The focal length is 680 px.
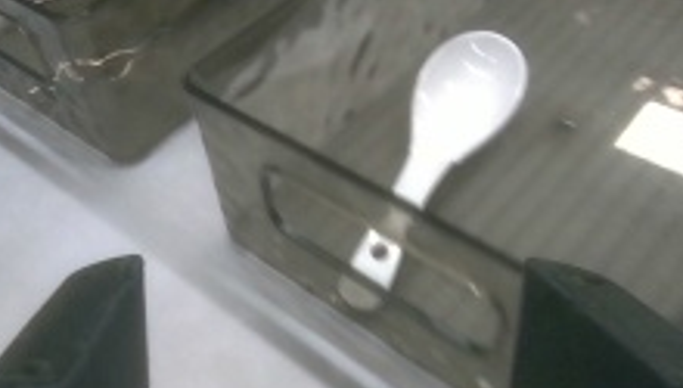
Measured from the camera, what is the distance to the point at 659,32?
33.7cm

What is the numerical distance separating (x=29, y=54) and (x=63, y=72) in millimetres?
30

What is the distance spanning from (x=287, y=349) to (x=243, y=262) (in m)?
0.043

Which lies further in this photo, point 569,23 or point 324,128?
point 569,23

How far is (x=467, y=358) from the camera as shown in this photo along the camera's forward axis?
199 millimetres

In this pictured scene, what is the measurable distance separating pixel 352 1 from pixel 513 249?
0.111 metres

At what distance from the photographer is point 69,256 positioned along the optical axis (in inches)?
10.24

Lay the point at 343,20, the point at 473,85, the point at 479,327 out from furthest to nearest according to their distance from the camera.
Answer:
the point at 473,85 → the point at 343,20 → the point at 479,327

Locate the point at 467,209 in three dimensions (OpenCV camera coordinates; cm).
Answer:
(4.8, 0.7, 26.7)

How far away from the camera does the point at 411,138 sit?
0.276 meters

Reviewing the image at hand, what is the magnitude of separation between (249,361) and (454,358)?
0.229 feet

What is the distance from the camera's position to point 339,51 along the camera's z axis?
27.5 centimetres

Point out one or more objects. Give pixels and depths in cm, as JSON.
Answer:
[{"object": "white spoon", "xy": [451, 107], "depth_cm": 28.4}]

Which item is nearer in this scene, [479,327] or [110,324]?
[110,324]

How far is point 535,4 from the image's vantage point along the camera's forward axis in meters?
0.355

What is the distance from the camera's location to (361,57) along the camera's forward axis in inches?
11.40

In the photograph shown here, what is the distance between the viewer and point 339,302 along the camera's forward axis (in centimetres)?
23.3

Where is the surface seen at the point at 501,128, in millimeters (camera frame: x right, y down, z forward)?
(66, -27, 296)
